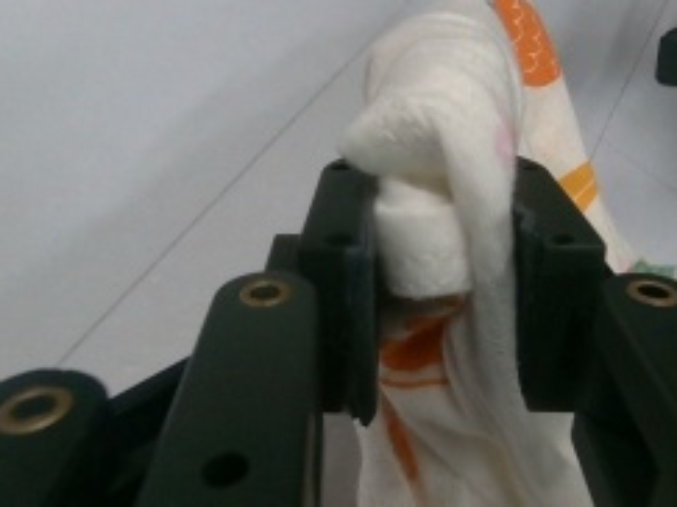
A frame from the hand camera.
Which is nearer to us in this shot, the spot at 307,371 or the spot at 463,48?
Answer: The nearer one is the spot at 307,371.
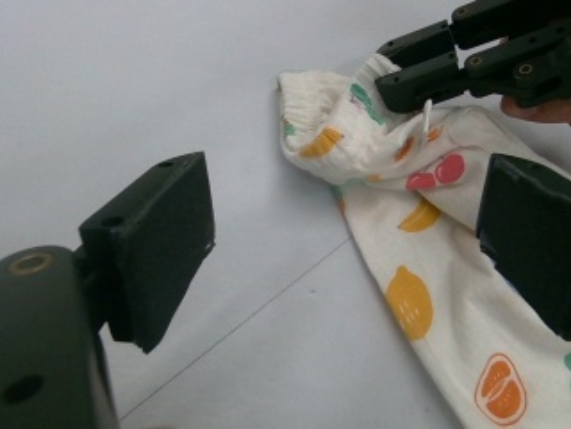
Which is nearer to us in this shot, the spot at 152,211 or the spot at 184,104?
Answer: The nearer one is the spot at 152,211.
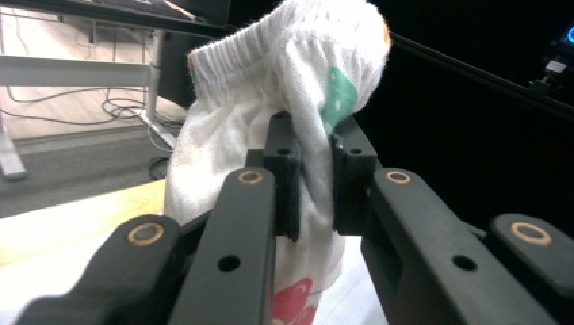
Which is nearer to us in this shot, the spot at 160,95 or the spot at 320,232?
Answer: The nearer one is the spot at 320,232.
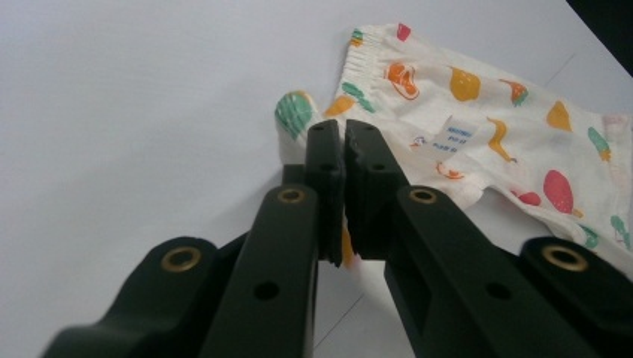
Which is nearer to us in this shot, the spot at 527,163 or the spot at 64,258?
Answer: The nearer one is the spot at 64,258.
